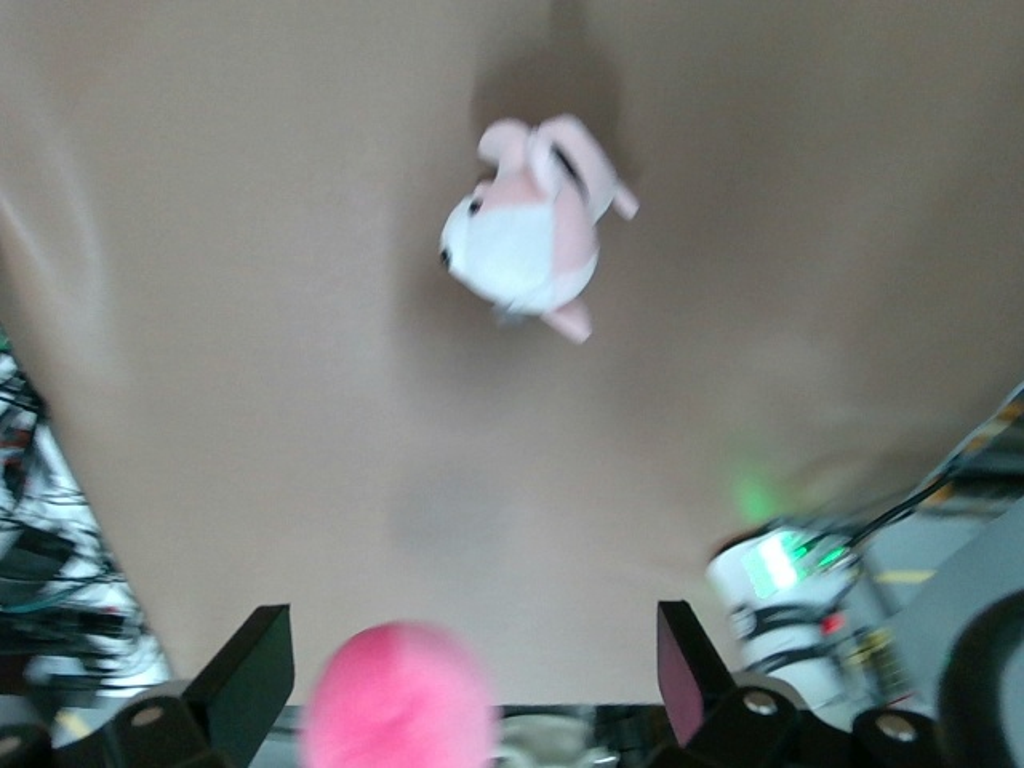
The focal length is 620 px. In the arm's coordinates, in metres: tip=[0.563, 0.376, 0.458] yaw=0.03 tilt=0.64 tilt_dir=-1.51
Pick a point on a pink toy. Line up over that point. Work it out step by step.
Pink toy: pixel (520, 239)
Going straight down, the gripper lands at: (481, 72)
Offset right in the picture ~ 0.026 m
Offset up in the picture ~ -0.066 m
Picture right, in the arm's axes = (cos(yaw), sin(yaw)) = (cos(0.03), sin(0.03)) = (1.000, 0.030)
Picture up, in the arm's axes = (-sin(yaw), cos(yaw)) = (-0.030, 1.000)
Move = offset right * picture right + offset up * picture up = 0.026 * (1.000, 0.030) + (-0.066) * (-0.030, 1.000) = (0.028, -0.065) m
Goal = tip + move = (0.563, 0.376) + (0.028, -0.065) = (0.591, 0.311) m
Length of the move = sqrt(0.028**2 + (-0.065)**2) = 0.071 m
Lined up to begin with (within 0.02 m)? 0.071 >= 0.02, so no
